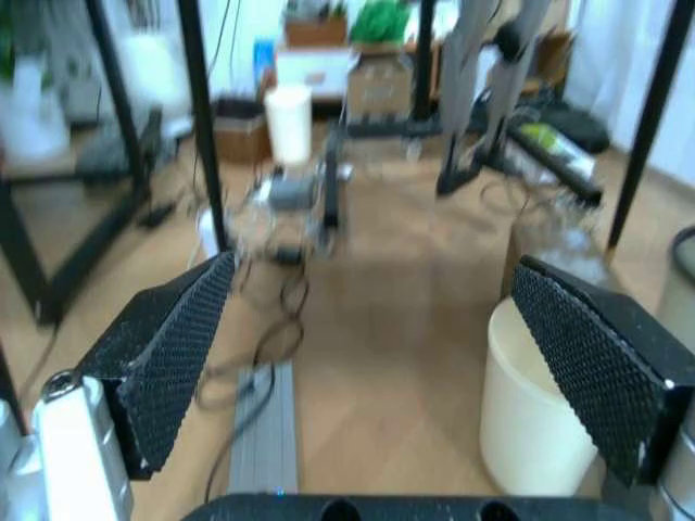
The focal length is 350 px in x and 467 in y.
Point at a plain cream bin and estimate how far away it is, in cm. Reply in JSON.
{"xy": [288, 102], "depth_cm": 169.8}
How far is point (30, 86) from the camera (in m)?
1.98
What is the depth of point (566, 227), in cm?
98.0
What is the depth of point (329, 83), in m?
2.07
